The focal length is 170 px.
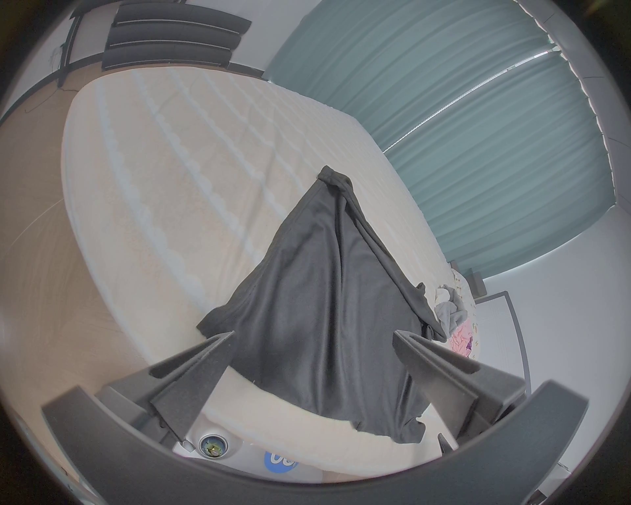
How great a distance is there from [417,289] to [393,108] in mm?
1531

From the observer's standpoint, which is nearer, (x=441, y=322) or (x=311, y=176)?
(x=311, y=176)

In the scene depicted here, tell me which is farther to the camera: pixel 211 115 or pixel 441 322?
pixel 441 322

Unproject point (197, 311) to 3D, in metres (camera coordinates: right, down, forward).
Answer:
(-0.103, 0.051, 0.127)

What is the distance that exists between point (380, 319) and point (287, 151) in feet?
1.178

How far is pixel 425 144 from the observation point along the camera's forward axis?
110.8cm

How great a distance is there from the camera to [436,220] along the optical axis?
138.3 cm

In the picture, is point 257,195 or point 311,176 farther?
point 311,176

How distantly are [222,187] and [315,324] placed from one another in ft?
0.656

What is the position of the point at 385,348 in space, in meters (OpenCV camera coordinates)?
(0.125, 0.168, 0.262)

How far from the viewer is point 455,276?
119.7 cm

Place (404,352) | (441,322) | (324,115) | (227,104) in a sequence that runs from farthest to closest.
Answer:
(324,115)
(441,322)
(227,104)
(404,352)

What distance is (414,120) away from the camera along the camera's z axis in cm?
104.9

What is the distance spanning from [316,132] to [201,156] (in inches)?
14.81

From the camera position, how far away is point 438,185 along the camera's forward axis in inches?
48.20

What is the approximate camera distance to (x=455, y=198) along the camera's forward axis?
1.195m

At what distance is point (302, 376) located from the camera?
157 millimetres

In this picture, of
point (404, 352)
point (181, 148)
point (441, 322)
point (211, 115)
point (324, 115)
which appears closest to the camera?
point (404, 352)

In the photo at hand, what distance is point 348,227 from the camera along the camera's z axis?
316mm

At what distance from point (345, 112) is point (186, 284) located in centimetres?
181.4

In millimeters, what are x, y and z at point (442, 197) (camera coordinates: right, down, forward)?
(1134, -491, 1254)

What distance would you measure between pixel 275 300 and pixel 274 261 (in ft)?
0.144

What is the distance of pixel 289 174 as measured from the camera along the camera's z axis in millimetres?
274
